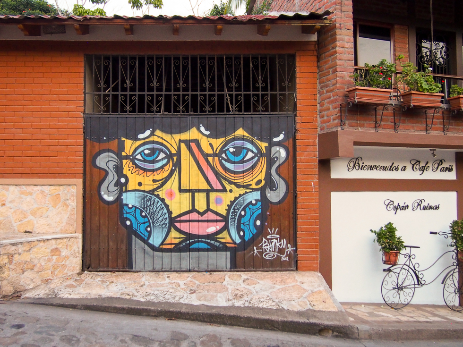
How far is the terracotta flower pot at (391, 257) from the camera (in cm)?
521.5
